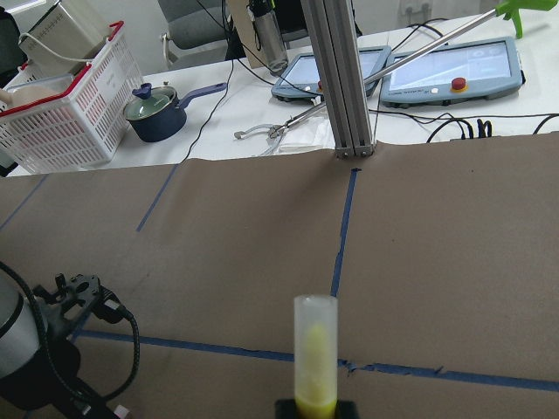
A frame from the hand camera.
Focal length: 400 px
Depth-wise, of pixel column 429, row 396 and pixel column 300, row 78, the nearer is pixel column 429, row 396.
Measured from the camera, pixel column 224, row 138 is 110.7 centimeters away.
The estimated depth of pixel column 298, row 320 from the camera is 15.5 centimeters.
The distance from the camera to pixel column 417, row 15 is 229.2 centimeters.
